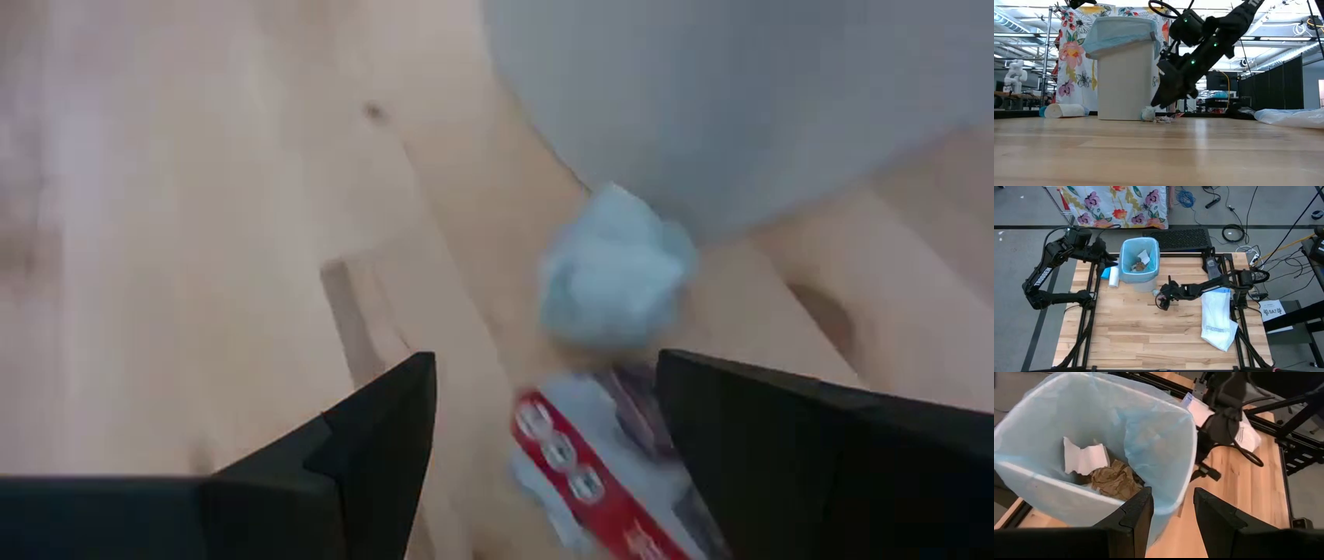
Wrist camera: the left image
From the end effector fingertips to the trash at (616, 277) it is 3 centimeters.
